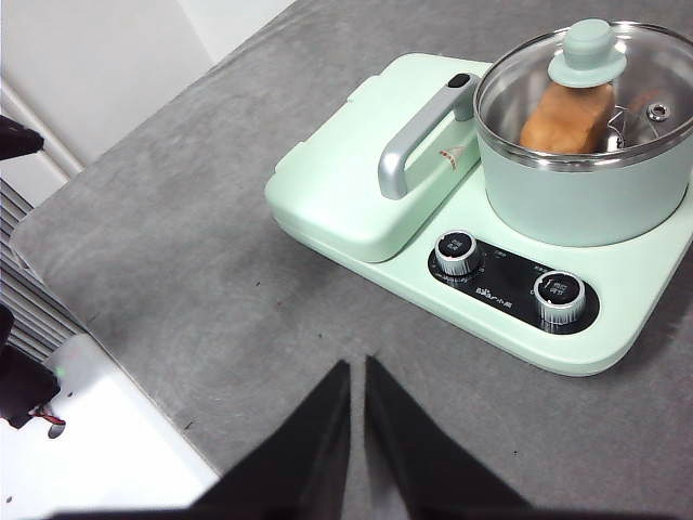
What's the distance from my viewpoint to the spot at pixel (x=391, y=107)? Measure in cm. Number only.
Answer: 50.9
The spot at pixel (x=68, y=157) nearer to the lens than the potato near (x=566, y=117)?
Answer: no
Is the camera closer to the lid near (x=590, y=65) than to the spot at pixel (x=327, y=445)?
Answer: no
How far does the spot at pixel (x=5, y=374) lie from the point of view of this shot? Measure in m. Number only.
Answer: 0.483
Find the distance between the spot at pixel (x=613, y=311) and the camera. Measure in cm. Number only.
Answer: 33.7
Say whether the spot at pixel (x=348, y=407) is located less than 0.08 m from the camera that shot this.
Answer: no
